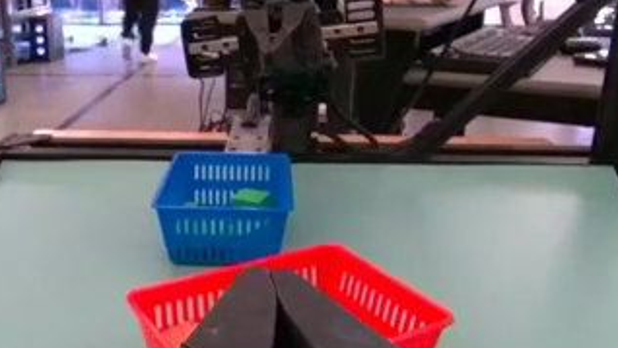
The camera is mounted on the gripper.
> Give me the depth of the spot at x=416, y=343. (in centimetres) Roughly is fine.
approx. 34 cm
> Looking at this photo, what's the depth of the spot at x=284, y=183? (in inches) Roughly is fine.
approx. 23 in
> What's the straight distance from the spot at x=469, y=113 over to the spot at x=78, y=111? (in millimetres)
approx. 3618 mm
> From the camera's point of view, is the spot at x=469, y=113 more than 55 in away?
no
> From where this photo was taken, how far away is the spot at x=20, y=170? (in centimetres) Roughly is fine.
approx. 70 cm
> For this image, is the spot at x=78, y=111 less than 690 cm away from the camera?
yes
